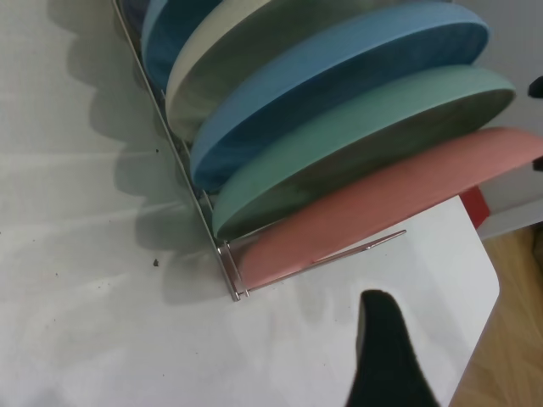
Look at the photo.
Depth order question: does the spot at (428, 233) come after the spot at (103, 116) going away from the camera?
Yes
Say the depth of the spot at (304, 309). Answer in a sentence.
By my estimate, the spot at (304, 309) is 374 millimeters from the camera.
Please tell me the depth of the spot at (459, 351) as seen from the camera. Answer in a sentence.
The picture puts the spot at (459, 351) at a depth of 522 millimeters.
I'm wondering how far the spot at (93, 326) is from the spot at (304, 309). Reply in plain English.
Straight-line distance, the spot at (304, 309) to the spot at (93, 326): 161 millimeters.
